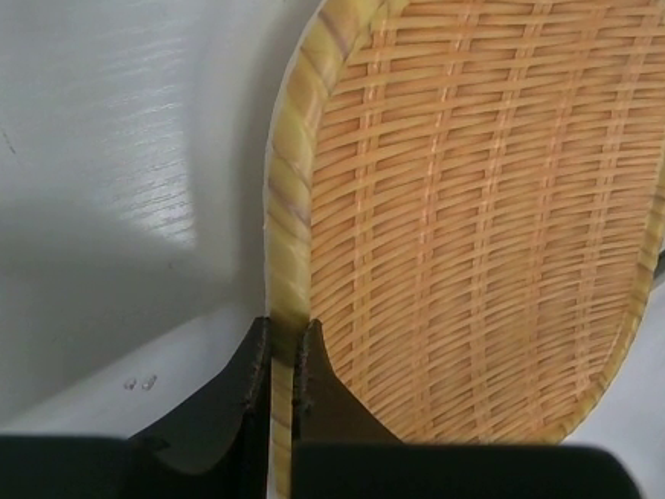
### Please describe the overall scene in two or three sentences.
A woven, tan tray or basket with a yellowish wrapped rim rests on a pale, slightly glossy surface. The dark jaws of a gripper enter from the bottom and are positioned at the rim. A soft shadow falls across the surface on the left.

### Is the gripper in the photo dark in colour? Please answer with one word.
Yes

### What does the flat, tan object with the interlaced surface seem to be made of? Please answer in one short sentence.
It seems to be made of woven bamboo or a similar plant material.

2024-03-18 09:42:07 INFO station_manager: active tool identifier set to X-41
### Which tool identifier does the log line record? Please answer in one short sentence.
The recorded tool identifier is X-41.

### How much distance separates the camera from the rounded-square orange-tan woven-textured plate at pixel <494, 211>? Reply in plain English.
21 centimetres, roughly.

### Checking: how far is the spot at <499, 450> from my camera right now? Reply in plain English.
Around 3 centimetres.

### From where this photo was taken, how far away is the spot at <362, 145>? Reply in plain English.
It's 16 centimetres away.

